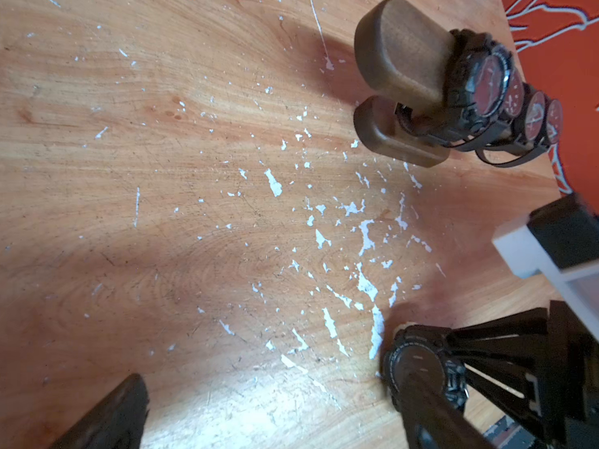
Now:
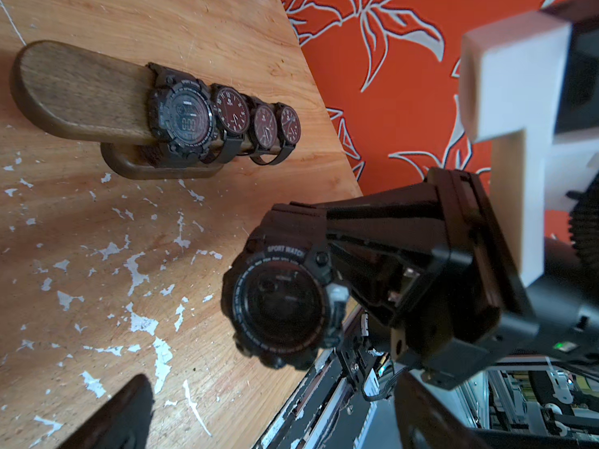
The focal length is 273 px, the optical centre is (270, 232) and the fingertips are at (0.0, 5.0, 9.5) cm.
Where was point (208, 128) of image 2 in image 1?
[497, 100]
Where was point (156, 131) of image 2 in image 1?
[455, 94]
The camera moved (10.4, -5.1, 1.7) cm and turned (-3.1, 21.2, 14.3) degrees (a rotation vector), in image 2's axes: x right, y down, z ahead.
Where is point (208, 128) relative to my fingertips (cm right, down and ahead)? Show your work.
Match in image 1: (497, 100)
Lens distortion: small
With the camera's turn undone = (497, 100) rotated by (3.1, -21.2, -14.3) degrees = (334, 73)
Disparity in x = 334 − 208 = 126 px
Pixels from centre = 334 − 270 = 64 px
Depth = (focal length × move right − pixels from centre × move ahead) / disparity = (273 × 10.4 − 64 × 1.7) / 126 = (2839.2 − 108.8) / 126 = 2730.4 / 126 = 21.7 cm
Right of the camera ≈ -5.0 cm
Down from the camera ≈ -7.8 cm
From the fingertips = (right, down, depth) − fingertips = (-5.0, -7.8, 21.7) − (0.0, 5.0, 9.5) = (-5.0, -12.8, 12.2) cm
If I closed now, would that point be between the fingertips? no
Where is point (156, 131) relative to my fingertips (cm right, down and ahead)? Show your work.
Match in image 1: (455, 94)
Lens distortion: small
With the camera's turn undone = (455, 94) rotated by (3.1, -21.2, -14.3) degrees = (302, 70)
Disparity in x = 302 − 156 = 146 px
Pixels from centre = 302 − 270 = 32 px
Depth = (focal length × move right − pixels from centre × move ahead) / disparity = (273 × 10.4 − 32 × 1.7) / 146 = (2839.2 − 54.4) / 146 = 2784.8 / 146 = 19.1 cm
Right of the camera ≈ -8.0 cm
Down from the camera ≈ -6.7 cm
From the fingertips = (right, down, depth) − fingertips = (-8.0, -6.7, 19.1) − (0.0, 5.0, 9.5) = (-8.0, -11.7, 9.6) cm
If I closed now, would that point be between the fingertips? no
